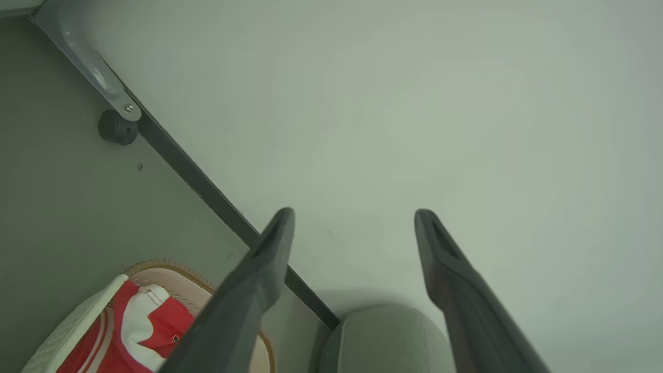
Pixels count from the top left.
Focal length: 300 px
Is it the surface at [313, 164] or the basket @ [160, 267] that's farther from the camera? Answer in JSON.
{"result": "surface at [313, 164]"}
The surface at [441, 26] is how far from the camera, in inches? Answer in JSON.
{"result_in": 18.5}
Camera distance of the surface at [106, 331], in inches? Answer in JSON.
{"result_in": 14.1}
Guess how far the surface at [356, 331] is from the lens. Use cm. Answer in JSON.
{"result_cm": 75.4}
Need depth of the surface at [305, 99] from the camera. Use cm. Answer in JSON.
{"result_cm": 55.7}
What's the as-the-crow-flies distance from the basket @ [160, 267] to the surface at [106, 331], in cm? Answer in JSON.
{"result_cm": 9.4}
